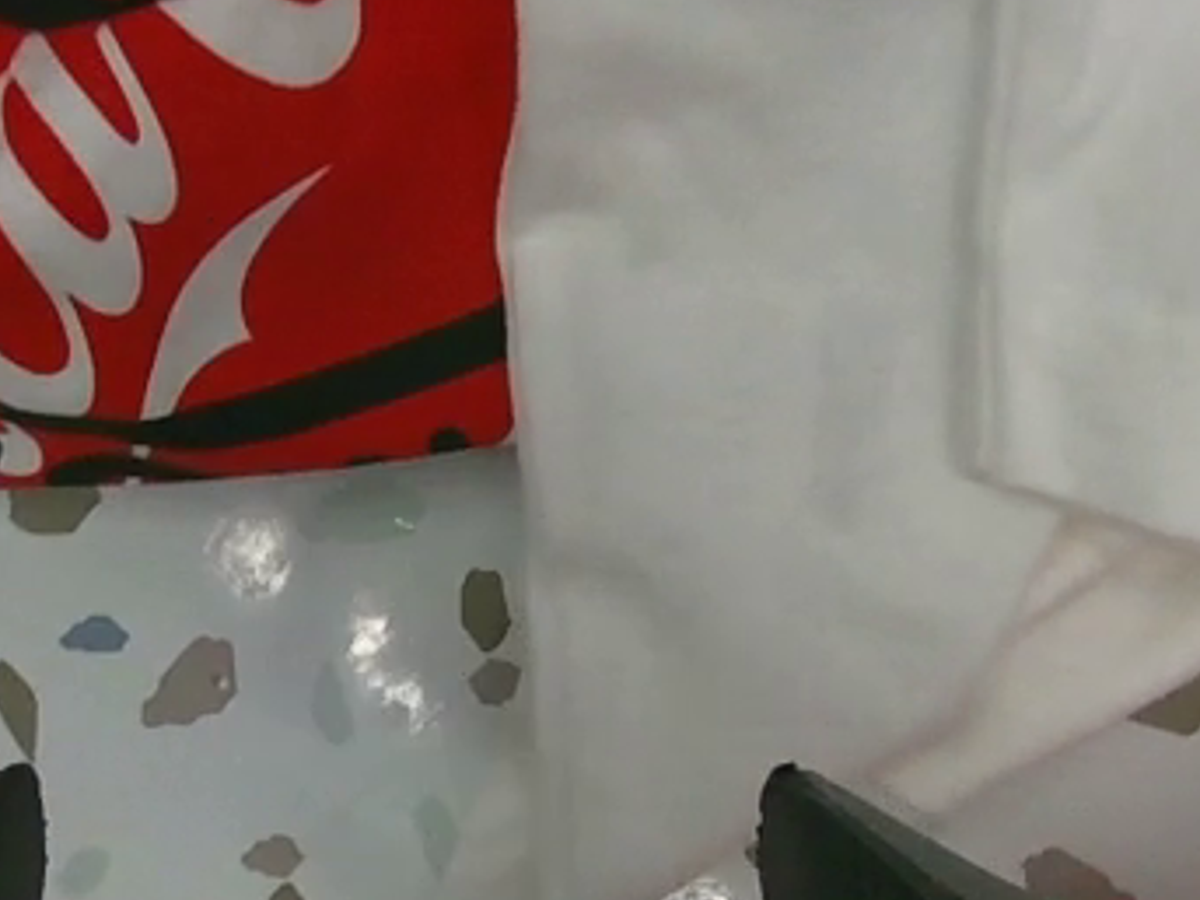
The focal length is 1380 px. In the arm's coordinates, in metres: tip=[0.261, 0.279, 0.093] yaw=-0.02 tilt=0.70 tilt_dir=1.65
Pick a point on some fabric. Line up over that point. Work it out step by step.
Fabric: at (1005, 169)
Spot straight below the gripper: (443, 652)
Offset right in the picture ≈ 0.072 m
Offset up in the picture ≈ 0.070 m
Picture right, in the arm's axes = (cos(yaw), sin(yaw)) = (cos(-0.02), sin(-0.02)) = (1.000, -0.020)
Picture up, in the arm's axes = (-sin(yaw), cos(yaw)) = (0.020, 1.000)
Move = offset right × picture right + offset up × picture up = 0.072 × (1.000, -0.020) + 0.070 × (0.020, 1.000) = (0.073, 0.069) m
New position = tip + move = (0.261, 0.279) + (0.073, 0.069) = (0.334, 0.348) m
Length of the move = √(0.073² + 0.069²) = 0.100 m
Already lined up (within 0.02 m)? 0.100 ≥ 0.02, so no
